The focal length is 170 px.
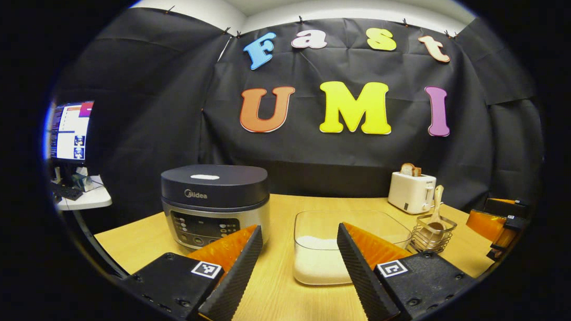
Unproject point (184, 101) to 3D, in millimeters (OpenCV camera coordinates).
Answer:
(-609, -381, 792)

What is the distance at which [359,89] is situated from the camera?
64.7 cm

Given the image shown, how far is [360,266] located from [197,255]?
0.334ft

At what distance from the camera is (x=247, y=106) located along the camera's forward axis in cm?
85.1

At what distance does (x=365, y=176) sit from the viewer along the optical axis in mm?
679

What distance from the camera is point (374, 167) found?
65.6cm

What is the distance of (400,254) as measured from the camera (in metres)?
0.071

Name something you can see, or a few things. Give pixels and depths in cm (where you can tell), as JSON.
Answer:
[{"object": "clear container", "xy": [331, 245]}, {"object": "wooden table", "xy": [283, 301]}, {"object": "pale button", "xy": [204, 177], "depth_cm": 26.1}, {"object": "monitor", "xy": [68, 131]}, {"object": "rice cooker", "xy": [214, 205], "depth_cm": 22.3}, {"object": "white toaster", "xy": [412, 191], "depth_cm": 43.8}]

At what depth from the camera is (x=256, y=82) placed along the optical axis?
84.7cm

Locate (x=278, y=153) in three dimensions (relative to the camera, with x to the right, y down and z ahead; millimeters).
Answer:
(-35, -37, 792)

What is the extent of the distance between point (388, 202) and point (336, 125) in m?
0.456

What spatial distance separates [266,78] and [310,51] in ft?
1.005

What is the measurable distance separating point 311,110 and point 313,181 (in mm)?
380

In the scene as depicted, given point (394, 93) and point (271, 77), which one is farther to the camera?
point (271, 77)

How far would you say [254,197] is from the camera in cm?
25.9

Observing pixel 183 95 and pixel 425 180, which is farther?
pixel 183 95

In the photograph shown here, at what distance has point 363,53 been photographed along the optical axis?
0.619 m

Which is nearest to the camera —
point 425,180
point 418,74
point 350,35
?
point 425,180
